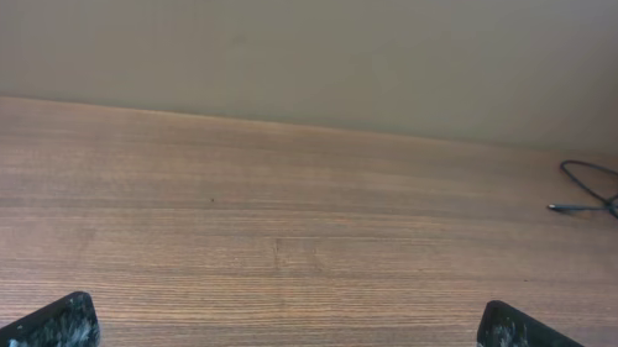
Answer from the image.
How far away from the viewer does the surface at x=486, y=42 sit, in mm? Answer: Close to 631 millimetres.
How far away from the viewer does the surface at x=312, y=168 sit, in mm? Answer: Close to 520 millimetres.
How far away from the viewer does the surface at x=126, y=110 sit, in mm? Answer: Close to 570 millimetres.
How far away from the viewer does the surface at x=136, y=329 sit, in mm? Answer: Close to 272 millimetres.
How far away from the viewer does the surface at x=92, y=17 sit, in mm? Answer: Close to 518 millimetres.
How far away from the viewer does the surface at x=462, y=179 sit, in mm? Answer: Close to 575 millimetres.
